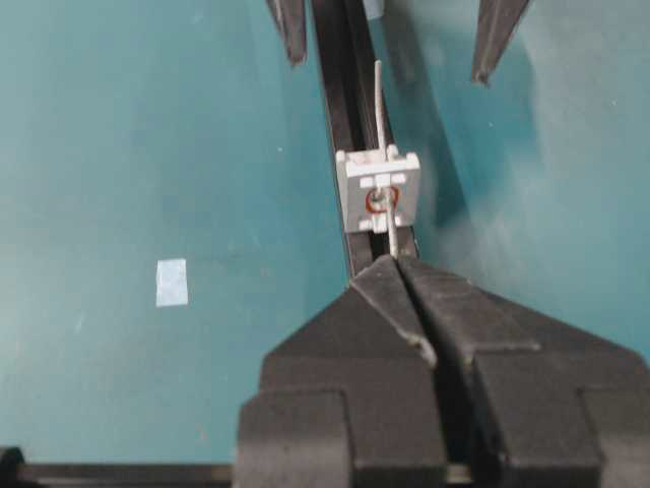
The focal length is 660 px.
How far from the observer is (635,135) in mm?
252

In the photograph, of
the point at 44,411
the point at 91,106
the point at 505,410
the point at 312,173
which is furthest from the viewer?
the point at 91,106

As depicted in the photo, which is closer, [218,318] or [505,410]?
[505,410]

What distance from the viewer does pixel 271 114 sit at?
0.874ft

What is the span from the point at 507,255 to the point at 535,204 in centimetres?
2.5

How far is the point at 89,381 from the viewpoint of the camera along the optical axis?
0.210 meters

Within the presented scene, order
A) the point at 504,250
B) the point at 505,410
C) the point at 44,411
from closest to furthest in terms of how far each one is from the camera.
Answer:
the point at 505,410
the point at 44,411
the point at 504,250

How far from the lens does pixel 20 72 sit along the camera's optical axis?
28.5 cm

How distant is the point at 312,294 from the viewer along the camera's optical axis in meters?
0.223

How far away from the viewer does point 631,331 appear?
21.1cm

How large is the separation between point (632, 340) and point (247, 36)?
0.648ft

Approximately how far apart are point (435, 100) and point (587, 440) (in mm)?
213

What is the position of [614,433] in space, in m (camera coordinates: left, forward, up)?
(-0.032, 0.072, -0.020)

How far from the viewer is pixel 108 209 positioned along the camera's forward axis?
0.803 feet

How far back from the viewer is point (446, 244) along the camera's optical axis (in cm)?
23.1

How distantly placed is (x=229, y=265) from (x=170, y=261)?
2.1cm

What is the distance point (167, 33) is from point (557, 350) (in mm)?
256

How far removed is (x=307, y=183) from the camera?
247 millimetres

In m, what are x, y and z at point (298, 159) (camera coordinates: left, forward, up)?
(0.009, 0.254, 0.036)

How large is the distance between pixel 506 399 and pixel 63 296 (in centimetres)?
18.6

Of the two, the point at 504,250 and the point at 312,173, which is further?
the point at 312,173

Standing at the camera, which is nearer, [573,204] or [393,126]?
[573,204]

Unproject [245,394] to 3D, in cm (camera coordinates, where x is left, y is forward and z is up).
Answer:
(2.4, 20.5, -4.4)
